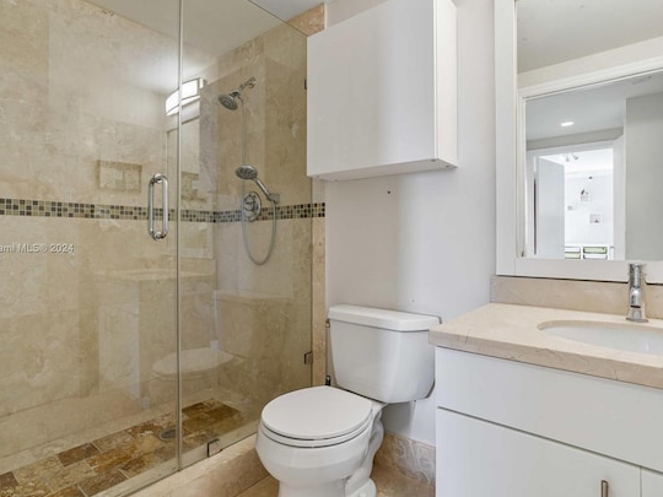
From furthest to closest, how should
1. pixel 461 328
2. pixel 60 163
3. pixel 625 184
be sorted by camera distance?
pixel 60 163 > pixel 625 184 > pixel 461 328

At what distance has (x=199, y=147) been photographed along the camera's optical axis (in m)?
1.80

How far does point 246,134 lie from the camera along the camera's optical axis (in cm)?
188

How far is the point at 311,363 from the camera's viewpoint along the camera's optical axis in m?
1.96

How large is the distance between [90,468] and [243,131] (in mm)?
1636

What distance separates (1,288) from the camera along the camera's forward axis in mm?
1503

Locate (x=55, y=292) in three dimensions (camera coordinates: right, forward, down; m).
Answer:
(-1.26, 1.66, 0.20)

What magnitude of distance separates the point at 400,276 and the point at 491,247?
1.27 feet

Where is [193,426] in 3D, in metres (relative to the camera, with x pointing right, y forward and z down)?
(-0.61, 1.63, 0.78)

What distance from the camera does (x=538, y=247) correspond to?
137 centimetres

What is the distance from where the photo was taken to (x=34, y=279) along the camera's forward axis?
1.59m

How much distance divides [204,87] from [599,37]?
156 centimetres

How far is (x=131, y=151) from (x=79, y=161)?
0.24 m

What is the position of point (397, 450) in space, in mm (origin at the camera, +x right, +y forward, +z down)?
(280, 1655, 875)

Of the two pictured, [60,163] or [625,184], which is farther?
[60,163]

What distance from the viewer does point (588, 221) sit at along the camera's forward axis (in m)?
1.30

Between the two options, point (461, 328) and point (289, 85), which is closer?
point (461, 328)

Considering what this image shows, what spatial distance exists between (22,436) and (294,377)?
1.20 metres

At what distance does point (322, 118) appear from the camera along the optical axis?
5.36ft

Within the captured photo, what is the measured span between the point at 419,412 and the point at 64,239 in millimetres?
1762

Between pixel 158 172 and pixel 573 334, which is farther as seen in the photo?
pixel 158 172

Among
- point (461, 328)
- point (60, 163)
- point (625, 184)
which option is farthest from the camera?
point (60, 163)

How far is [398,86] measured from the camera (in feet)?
4.69
